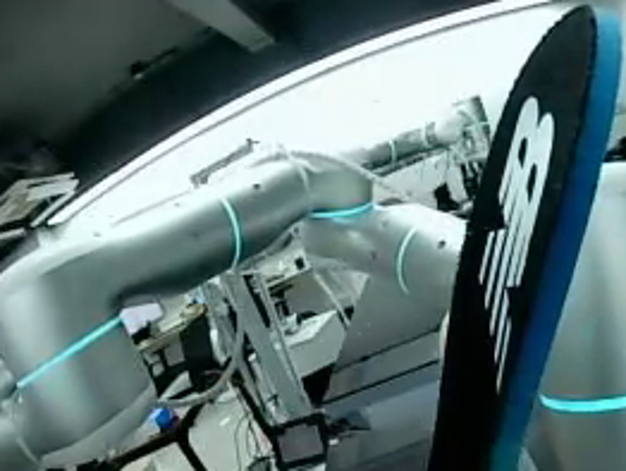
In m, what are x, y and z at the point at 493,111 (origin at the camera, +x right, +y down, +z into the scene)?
(1.599, -1.216, 4.433)

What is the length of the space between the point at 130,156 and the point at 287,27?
81.44 inches

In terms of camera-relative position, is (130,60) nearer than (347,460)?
No

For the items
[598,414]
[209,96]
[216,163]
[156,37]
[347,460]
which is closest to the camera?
[598,414]

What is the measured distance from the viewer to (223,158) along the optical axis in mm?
2151

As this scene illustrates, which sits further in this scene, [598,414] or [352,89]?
[352,89]

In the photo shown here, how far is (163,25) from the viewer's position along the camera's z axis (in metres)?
4.237

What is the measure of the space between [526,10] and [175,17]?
10.614 feet

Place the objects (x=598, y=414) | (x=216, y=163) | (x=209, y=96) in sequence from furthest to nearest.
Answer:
(x=209, y=96) > (x=216, y=163) > (x=598, y=414)

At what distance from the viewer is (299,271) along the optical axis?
15.101 ft

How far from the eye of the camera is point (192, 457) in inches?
69.88

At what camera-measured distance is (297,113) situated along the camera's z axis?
16.011 feet

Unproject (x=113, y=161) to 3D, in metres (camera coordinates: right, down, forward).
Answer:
(-2.288, -0.901, 5.328)

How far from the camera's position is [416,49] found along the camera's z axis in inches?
179.44

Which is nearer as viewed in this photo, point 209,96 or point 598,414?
point 598,414

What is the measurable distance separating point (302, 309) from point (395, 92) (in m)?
2.191

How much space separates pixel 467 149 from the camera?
160.6cm

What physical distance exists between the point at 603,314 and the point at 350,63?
4.814 m

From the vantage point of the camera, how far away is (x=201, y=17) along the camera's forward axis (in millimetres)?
3573

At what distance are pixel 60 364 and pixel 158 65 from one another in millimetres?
5216

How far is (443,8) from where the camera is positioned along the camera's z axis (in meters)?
4.425

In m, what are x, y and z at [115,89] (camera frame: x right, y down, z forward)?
(-2.213, -1.607, 4.998)

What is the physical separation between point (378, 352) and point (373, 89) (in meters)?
3.663
